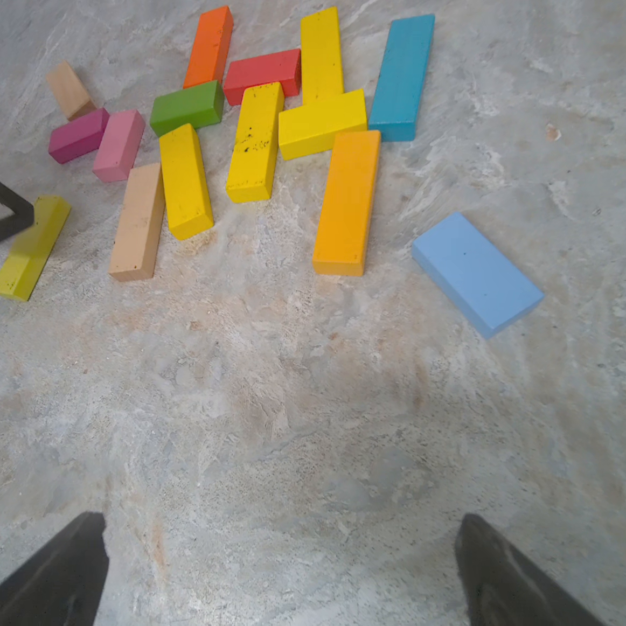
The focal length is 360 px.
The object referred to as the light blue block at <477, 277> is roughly six centimetres long.
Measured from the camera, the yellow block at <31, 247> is thirty-one centimetres away.
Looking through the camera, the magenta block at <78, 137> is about thirty-four centimetres away.
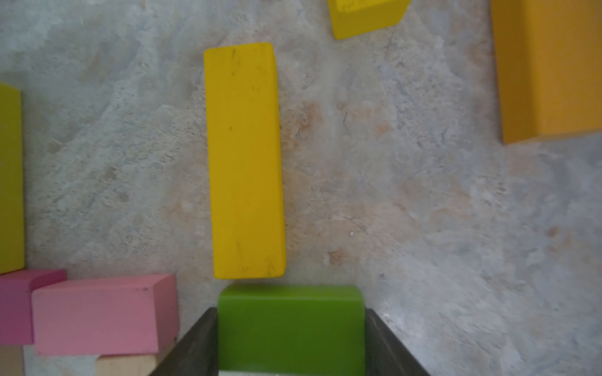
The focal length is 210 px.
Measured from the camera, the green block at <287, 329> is eight centimetres away.
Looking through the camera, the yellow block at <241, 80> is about eight centimetres away.
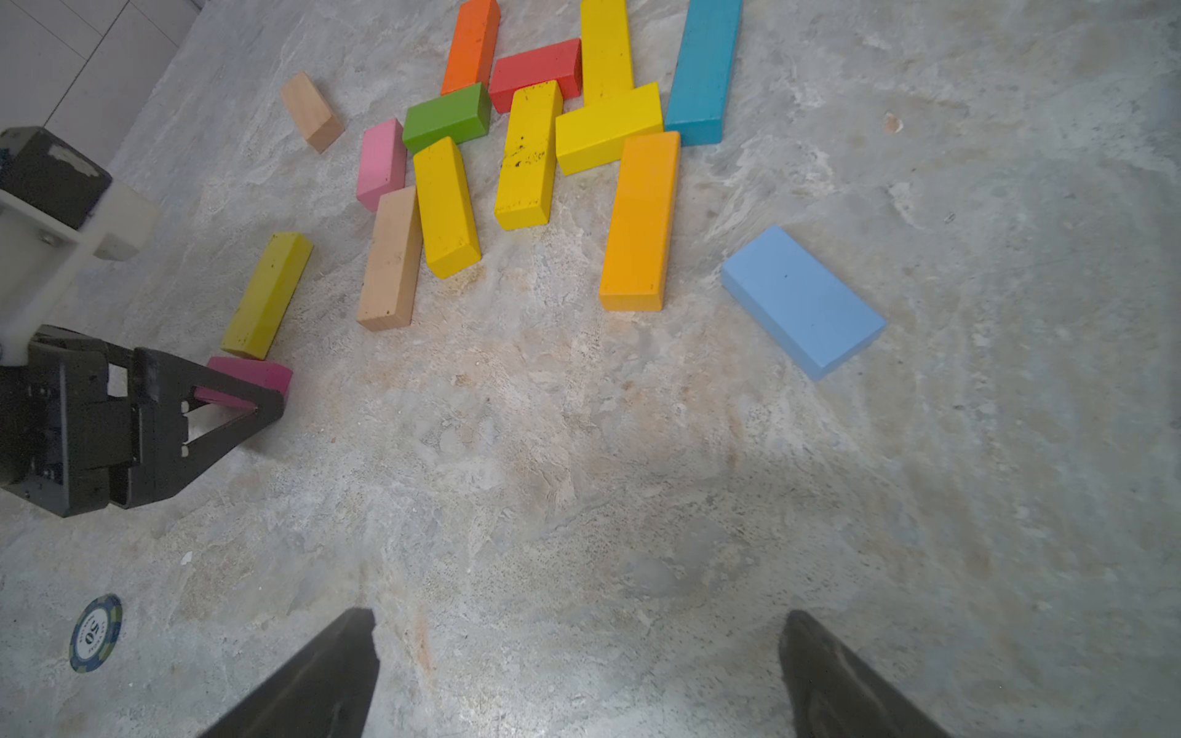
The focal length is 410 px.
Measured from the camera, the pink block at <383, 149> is thirty centimetres away.
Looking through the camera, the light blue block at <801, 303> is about seventeen centimetres away.
